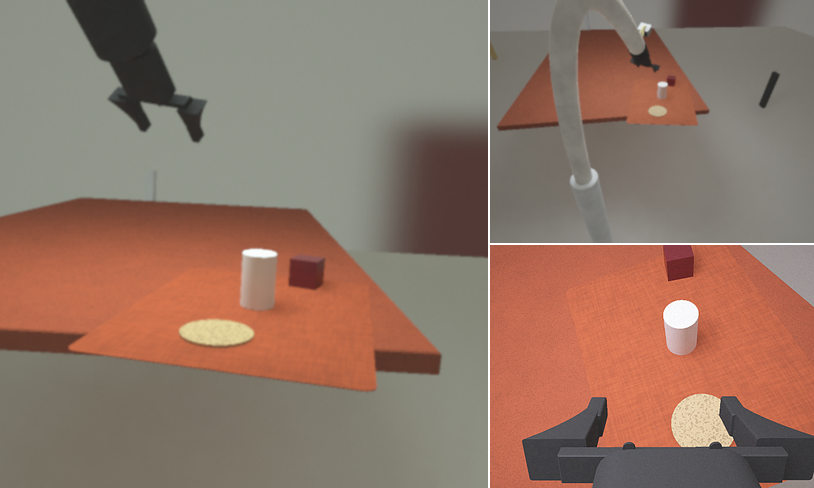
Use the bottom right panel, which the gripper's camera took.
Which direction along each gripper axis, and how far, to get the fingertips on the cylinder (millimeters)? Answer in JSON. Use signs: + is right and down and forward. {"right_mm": 39, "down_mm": -2, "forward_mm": 228}
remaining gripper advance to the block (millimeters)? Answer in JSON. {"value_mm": 370}
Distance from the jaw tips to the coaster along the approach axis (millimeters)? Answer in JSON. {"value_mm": 195}
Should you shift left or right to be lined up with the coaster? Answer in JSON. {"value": "right"}
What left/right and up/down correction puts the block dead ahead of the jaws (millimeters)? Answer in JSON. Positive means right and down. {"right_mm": 48, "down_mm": -93}
